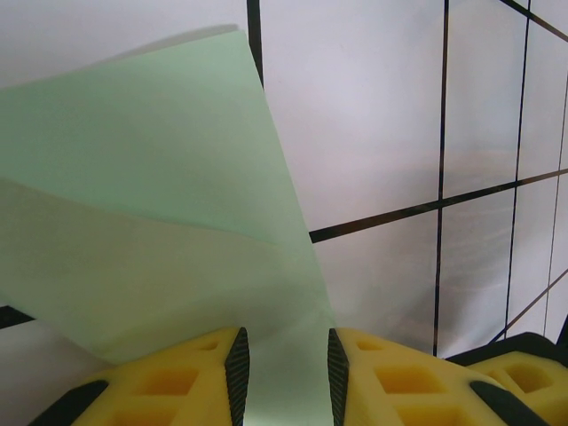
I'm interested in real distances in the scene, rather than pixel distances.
distance from the point at (130,75) to the point at (366,114)? No need to be exact.
Approximately 0.08 m

Depth check: is the point at (491,254) in front of the point at (366,114) from the camera's point of view? Return a boolean.
False

Along the optical axis, what's the offset from the point at (194,384) to the point at (288,133)? No need to be exact.
Approximately 0.04 m

Which is nearer to the camera, would you say: the point at (544,402) or the point at (102,35)?
The point at (102,35)

Where along the depth axis is the point at (130,75), counting from the camera? No need to be exact.
Approximately 0.07 m

How long would a straight line from the point at (102,35) to the point at (491,254) be? No need to be exact.
Approximately 0.22 m

